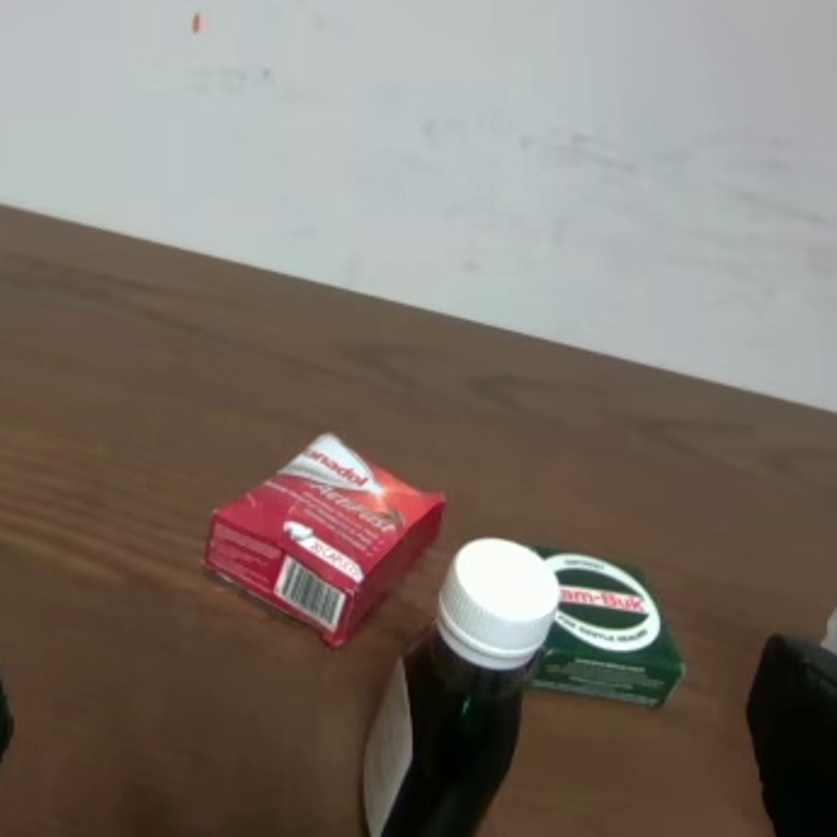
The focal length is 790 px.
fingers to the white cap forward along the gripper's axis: 9.2 centimetres.
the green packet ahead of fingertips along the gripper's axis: 16.9 centimetres.
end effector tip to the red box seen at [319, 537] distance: 22.4 centimetres.
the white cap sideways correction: 3.7 centimetres to the right.
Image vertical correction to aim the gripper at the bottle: Down.
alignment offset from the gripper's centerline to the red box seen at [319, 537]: 1.7 centimetres to the left, 11.6 centimetres down.
